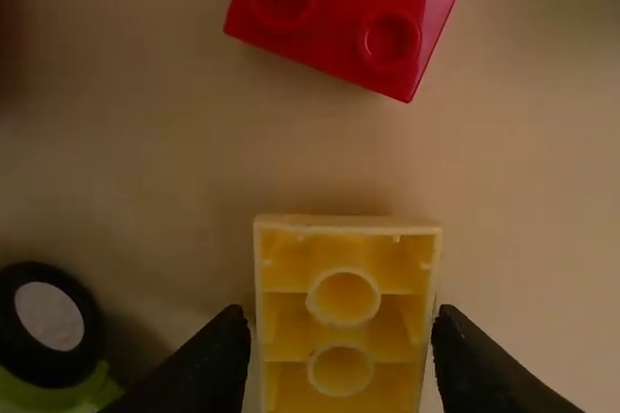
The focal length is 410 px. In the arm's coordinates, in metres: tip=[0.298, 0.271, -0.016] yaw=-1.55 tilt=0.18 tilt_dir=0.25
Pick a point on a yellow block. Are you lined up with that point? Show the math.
Yellow block: at (343, 326)
Where the gripper would land: (338, 327)
Error right in the image ≈ 0.002 m
Error up in the image ≈ 0.008 m
Image right, in the arm's axes = (cos(yaw), sin(yaw)) = (cos(-1.55), sin(-1.55)) = (0.021, -1.000)
Image up, in the arm's axes = (-sin(yaw), cos(yaw)) = (1.000, 0.021)
Move = error right × image right + error up × image up = 0.002 × (0.021, -1.000) + 0.008 × (1.000, 0.021) = (0.008, -0.002) m
Goal = tip + move = (0.298, 0.271) + (0.008, -0.002) = (0.306, 0.269) m
Length of the move = √(0.008² + (-0.002)²) = 0.008 m
Lined up (within 0.02 m)? 0.008 < 0.02, so yes
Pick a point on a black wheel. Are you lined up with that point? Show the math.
Black wheel: at (51, 322)
Where the gripper would land: (338, 327)
Error right in the image ≈ -0.057 m
Error up in the image ≈ 0.010 m
Image right, in the arm's axes = (cos(yaw), sin(yaw)) = (cos(-1.55), sin(-1.55)) = (0.021, -1.000)
Image up, in the arm's axes = (-sin(yaw), cos(yaw)) = (1.000, 0.021)
Move = error right × image right + error up × image up = -0.057 × (0.021, -1.000) + 0.010 × (1.000, 0.021) = (0.009, 0.057) m
Goal = tip + move = (0.298, 0.271) + (0.009, 0.057) = (0.307, 0.328) m
Length of the move = √(0.009² + 0.057²) = 0.058 m
Lined up (within 0.02 m)? 0.058 ≥ 0.02, so no
